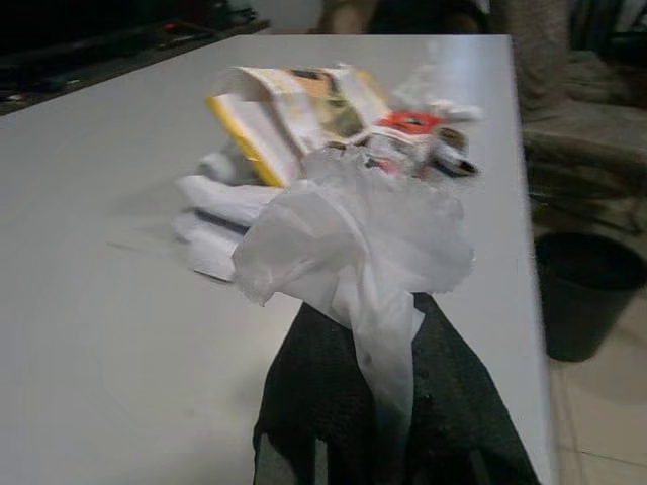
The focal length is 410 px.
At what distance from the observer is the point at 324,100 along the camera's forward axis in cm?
35.6

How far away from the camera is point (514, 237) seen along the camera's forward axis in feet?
0.93

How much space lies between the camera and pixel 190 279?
0.26m

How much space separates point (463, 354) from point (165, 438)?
0.16 metres

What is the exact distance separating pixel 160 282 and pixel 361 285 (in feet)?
0.73

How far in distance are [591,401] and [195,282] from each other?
986 mm

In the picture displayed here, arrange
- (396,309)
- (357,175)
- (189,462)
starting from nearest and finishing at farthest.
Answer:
(396,309)
(357,175)
(189,462)

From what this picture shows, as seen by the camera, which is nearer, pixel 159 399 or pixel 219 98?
pixel 159 399

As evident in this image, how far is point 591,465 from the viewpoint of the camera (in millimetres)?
820

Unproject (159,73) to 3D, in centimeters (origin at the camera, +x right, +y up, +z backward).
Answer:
(-31.1, 30.7, -75.8)

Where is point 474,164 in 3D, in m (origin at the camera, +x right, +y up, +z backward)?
(0.133, 0.069, -0.378)

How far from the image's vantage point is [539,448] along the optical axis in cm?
16.6

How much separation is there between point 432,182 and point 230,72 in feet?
0.62

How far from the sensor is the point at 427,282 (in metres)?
0.08

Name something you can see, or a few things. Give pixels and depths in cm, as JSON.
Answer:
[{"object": "crumpled white wrapper", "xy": [355, 237], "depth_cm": 7.4}]

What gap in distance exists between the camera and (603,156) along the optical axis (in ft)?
3.44

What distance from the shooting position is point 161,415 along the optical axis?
0.605 feet

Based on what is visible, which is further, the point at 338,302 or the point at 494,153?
the point at 494,153
